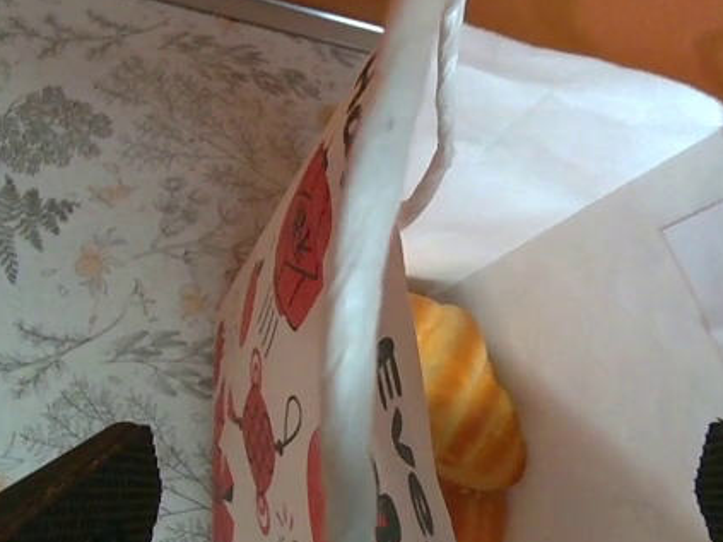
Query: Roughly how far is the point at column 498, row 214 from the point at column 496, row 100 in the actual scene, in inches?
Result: 3.1 inches.
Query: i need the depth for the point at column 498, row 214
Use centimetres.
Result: 26.3 centimetres.
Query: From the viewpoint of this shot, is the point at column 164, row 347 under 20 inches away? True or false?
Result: True.
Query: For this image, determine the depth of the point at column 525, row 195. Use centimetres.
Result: 24.7 centimetres.
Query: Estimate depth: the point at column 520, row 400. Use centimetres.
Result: 31.3 centimetres.
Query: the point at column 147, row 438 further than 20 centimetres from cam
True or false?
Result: False.
